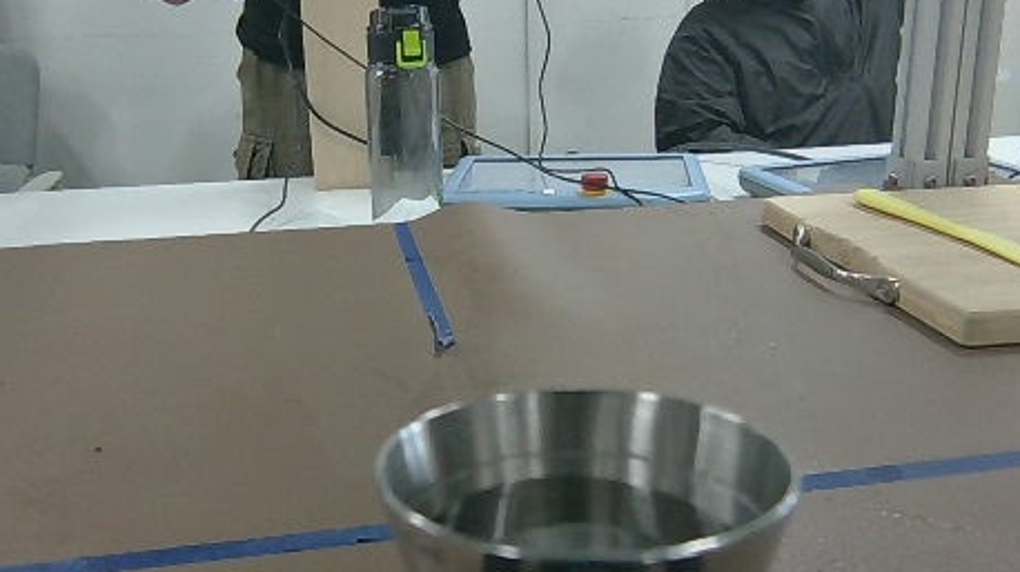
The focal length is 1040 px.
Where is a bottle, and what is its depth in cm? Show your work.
Location: (404, 136)
Opposite edges: (399, 8), (405, 199)
Span in the image = sqrt((405 - 399)^2 + (199 - 8)^2) = 191 px
Physical span: about 17.3 cm
Depth = focal length * physical span / span in the image = 1040 * 17.3 / 191 = 94.2 cm
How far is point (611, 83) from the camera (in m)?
2.704
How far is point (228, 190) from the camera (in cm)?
133.3
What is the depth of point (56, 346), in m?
0.505
